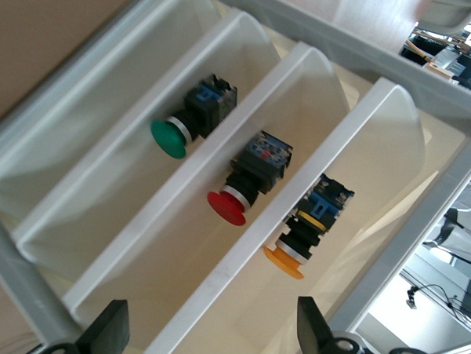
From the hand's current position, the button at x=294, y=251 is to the right.
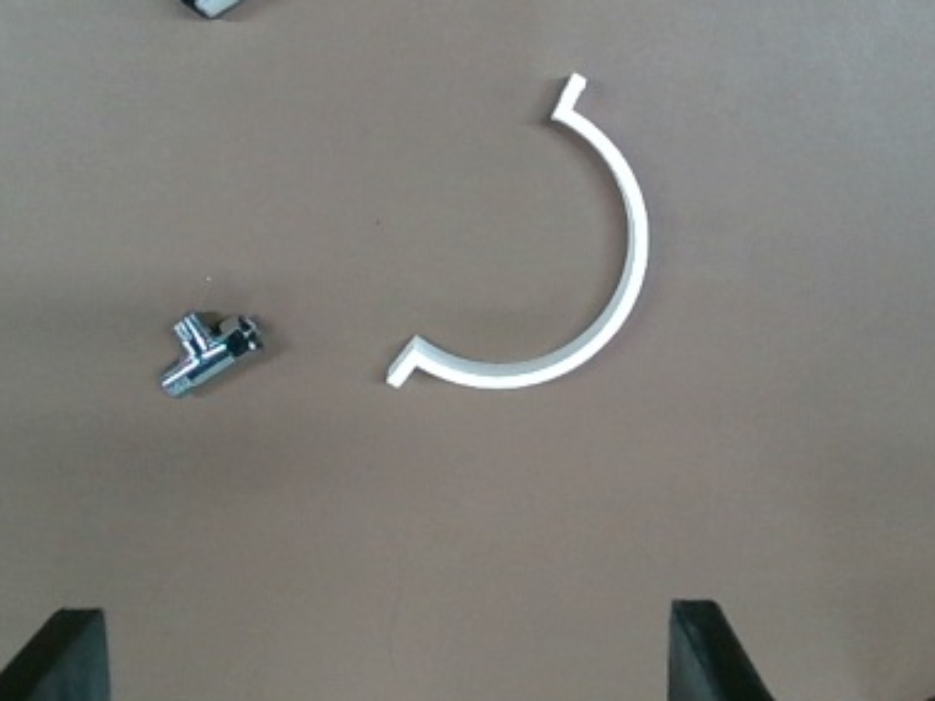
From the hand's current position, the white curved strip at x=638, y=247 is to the right.
